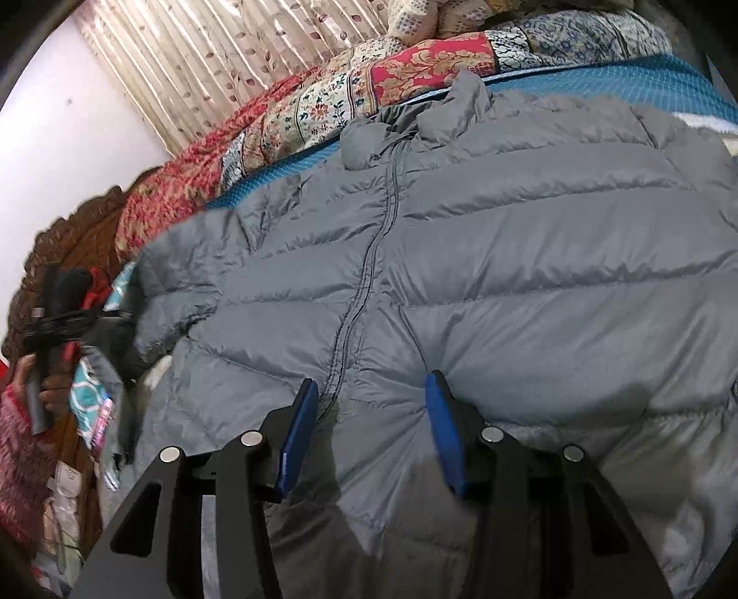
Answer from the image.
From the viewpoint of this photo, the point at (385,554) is 7 cm away.
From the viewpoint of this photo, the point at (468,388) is 10 cm away.
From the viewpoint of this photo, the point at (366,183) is 22 cm away.
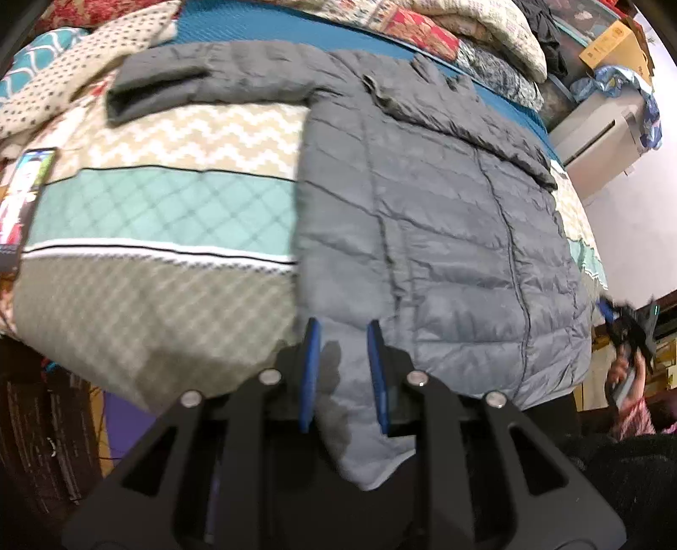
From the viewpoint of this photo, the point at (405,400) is 7 cm away.
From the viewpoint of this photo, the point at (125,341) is 13 cm away.
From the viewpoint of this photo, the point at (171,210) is 18 cm away.
